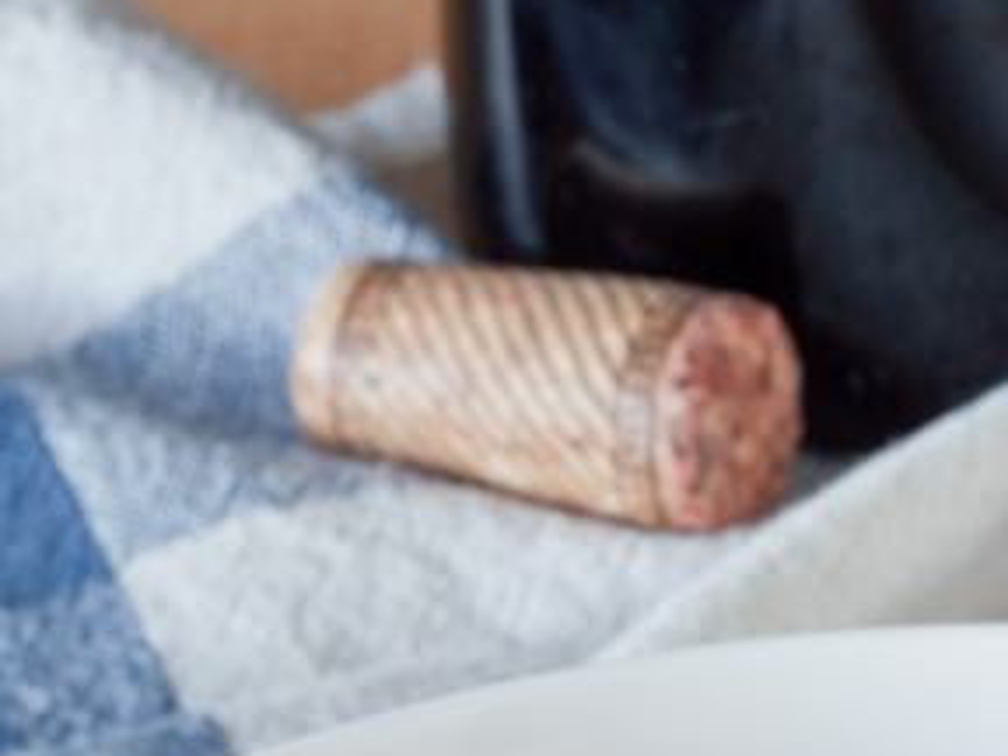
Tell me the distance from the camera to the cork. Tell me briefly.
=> I'd estimate 46.3 cm.
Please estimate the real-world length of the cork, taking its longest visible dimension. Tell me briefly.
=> close to 4.3 cm
